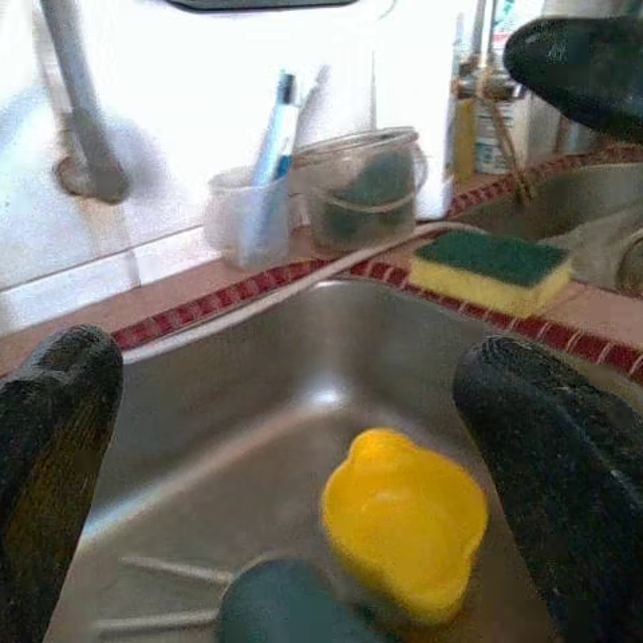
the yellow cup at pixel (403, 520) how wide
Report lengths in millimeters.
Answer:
Approximately 107 mm
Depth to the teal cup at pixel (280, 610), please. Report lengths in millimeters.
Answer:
Approximately 300 mm
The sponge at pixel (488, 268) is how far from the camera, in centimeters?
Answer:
Approximately 38.5 cm
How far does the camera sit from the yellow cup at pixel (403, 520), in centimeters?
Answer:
Approximately 36.2 cm
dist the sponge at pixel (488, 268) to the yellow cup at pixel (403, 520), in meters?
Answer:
Approximately 0.185 m
